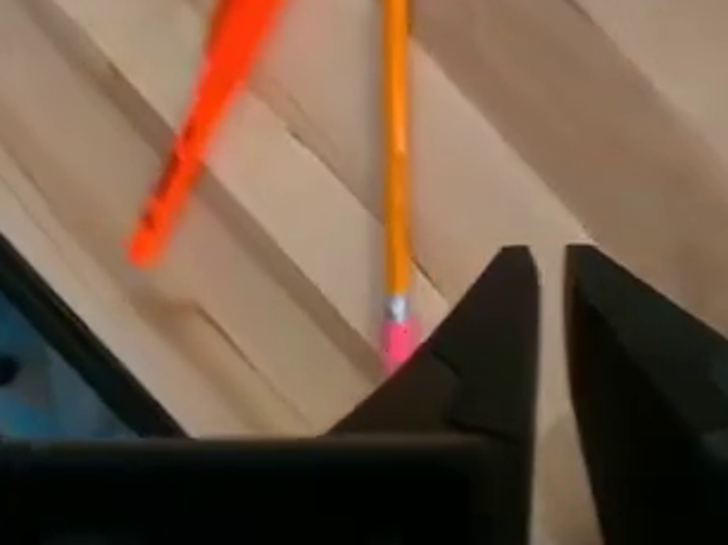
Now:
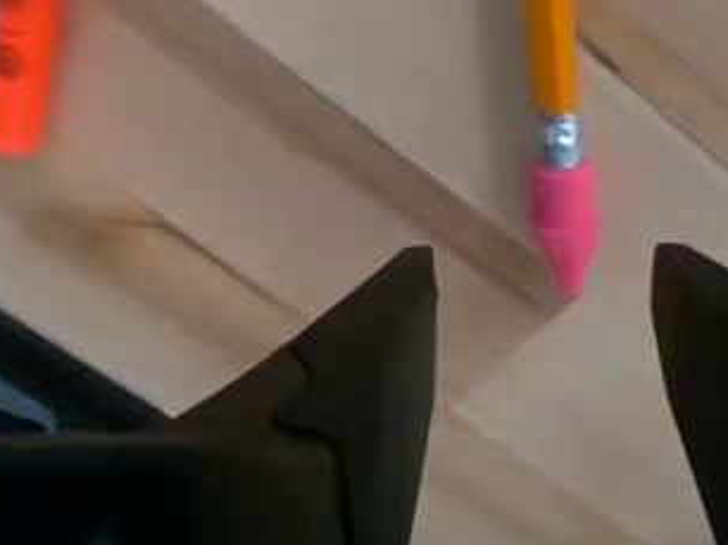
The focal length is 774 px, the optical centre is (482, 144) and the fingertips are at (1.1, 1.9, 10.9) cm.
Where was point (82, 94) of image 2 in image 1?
[180, 241]
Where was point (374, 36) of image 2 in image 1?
[320, 240]
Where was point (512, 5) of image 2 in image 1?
[380, 233]
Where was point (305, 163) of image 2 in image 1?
[280, 295]
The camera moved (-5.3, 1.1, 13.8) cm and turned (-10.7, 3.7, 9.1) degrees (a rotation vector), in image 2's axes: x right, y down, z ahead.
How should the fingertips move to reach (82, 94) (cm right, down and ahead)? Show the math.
Same point in image 1: (180, 241)
Lens distortion: small
With the camera's turn undone = (180, 241) rotated by (10.7, -3.7, -9.1) degrees = (133, 148)
Disparity in y = 148 - 94 = 54 px
Pixels from centre = 148 - 144 = 4 px
Depth = (focal length * move down - pixels from centre * move ahead) / disparity = (774 * 1.1 - 4 * 13.8) / 54 = (851.4 - 55.2) / 54 = 796.2 / 54 = 14.7 cm
Right of the camera = (x - centre x) * depth / focal length = (82 - 482) * 14.7 / 774 = -7.6 cm
Down from the camera = (y - centre y) * depth / focal length = (94 - 144) * 14.7 / 774 = -0.9 cm
Offset = (right, down, depth) - fingertips = (-7.6, -0.9, 14.7) - (1.1, 1.9, 10.9) = (-8.7, -2.8, 3.8) cm
Between the fingers? no
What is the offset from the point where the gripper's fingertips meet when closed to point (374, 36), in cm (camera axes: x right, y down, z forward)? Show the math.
Same point in image 1: (320, 240)
Lens distortion: small
With the camera's turn undone = (320, 240) rotated by (10.7, -3.7, -9.1) degrees = (275, 124)
Disparity in x = 275 - 374 = -99 px
Pixels from centre = 275 - 482 = -207 px
Depth = (focal length * move right - pixels from centre * move ahead) / disparity = (774 * (-5.3) - (-207) * 13.8) / (-99) = (-4102.2 - (-2856.6)) / (-99) = -1245.6 / (-99) = 12.6 cm
Right of the camera = (x - centre x) * depth / focal length = (374 - 482) * 12.6 / 774 = -1.8 cm
Down from the camera = (y - centre y) * depth / focal length = (36 - 144) * 12.6 / 774 = -1.8 cm
Offset = (right, down, depth) - fingertips = (-1.8, -1.8, 12.6) - (1.1, 1.9, 10.9) = (-2.9, -3.7, 1.7) cm
Between the fingers? no
